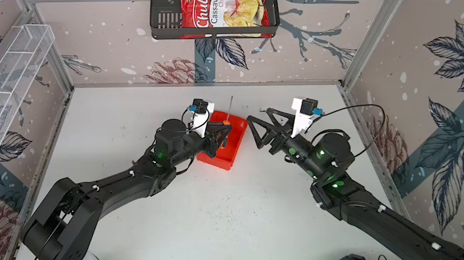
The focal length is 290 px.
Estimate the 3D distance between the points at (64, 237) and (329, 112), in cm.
55.5
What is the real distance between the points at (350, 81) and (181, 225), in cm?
91.6
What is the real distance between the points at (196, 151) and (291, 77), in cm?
72.3
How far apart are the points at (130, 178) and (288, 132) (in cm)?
35.8
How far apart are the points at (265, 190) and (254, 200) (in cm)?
5.2
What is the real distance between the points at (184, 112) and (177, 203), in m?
0.35
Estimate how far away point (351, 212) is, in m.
0.56
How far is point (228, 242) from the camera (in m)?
0.84
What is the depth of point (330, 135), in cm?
59.8
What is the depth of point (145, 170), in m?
0.63
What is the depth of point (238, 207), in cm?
90.1
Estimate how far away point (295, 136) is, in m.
0.67
